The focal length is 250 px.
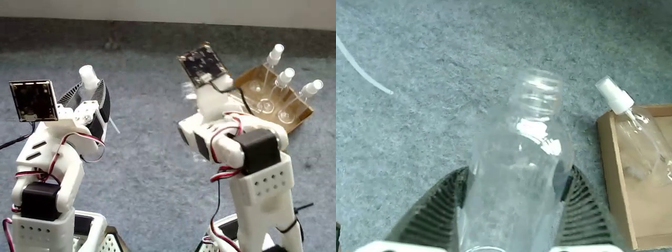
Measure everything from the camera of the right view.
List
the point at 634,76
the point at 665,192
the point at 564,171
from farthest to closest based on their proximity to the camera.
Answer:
1. the point at 634,76
2. the point at 665,192
3. the point at 564,171

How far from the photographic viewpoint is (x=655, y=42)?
0.356 metres

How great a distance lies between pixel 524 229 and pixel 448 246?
0.052 meters

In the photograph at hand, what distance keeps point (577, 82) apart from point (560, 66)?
0.105 feet

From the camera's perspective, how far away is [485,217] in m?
0.125

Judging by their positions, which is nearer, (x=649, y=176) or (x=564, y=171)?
(x=564, y=171)

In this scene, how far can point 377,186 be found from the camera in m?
0.300

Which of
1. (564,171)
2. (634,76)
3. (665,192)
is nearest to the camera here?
(564,171)

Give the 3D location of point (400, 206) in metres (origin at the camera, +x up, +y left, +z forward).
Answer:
(-0.092, 0.117, 0.297)

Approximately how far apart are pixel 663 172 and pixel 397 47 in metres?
0.378

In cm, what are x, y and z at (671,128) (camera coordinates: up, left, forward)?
(-0.3, -22.0, 32.7)

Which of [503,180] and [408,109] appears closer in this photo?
[503,180]

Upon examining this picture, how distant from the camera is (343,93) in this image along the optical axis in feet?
1.060

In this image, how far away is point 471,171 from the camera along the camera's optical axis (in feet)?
0.402

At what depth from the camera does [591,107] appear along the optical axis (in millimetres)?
331

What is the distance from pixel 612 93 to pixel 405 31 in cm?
27.4

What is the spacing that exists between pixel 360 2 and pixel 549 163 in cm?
36.9

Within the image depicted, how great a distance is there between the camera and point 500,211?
0.409 ft

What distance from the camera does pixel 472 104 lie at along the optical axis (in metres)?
0.326

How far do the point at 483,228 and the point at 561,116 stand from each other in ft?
0.741

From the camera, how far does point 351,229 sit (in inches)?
11.35

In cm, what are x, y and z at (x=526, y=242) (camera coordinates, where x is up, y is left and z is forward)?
(-5.9, -1.2, 12.9)

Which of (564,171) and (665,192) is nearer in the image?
(564,171)
